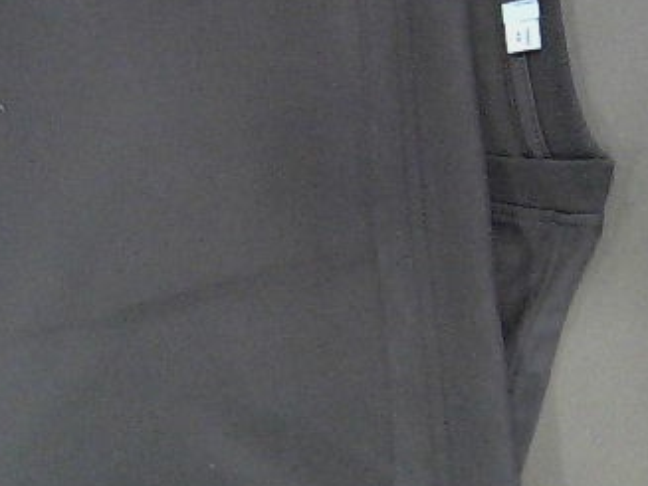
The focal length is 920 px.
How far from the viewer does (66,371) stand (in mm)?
407

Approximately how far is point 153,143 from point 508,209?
0.518 feet

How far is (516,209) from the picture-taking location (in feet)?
1.06

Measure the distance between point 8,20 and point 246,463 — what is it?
23.6 centimetres

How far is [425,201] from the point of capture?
33.5 cm

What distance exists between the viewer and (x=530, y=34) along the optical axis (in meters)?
0.32

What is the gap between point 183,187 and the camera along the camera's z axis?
38.5cm

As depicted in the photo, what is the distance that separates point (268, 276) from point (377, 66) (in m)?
0.09

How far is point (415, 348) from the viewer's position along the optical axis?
0.34 metres

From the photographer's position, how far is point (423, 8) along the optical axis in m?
0.34

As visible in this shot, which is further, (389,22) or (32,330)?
(32,330)

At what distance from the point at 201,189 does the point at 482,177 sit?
0.12 meters

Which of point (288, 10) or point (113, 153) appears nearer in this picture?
point (288, 10)

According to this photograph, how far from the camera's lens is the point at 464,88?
330mm

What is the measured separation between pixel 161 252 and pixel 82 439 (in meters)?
0.09

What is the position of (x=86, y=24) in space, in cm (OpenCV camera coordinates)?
(-10.8, -9.9, 41.2)

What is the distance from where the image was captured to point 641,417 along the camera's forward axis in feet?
1.00

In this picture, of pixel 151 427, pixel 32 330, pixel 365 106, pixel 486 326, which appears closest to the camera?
pixel 486 326

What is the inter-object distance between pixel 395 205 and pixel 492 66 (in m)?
0.06

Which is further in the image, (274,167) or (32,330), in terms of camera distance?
(32,330)

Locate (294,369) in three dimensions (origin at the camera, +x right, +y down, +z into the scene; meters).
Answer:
(-0.011, 0.048, 0.359)

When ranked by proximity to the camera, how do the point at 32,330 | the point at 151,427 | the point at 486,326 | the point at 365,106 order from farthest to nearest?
1. the point at 32,330
2. the point at 151,427
3. the point at 365,106
4. the point at 486,326

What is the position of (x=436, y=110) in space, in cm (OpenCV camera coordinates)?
(4.2, -4.9, 33.5)
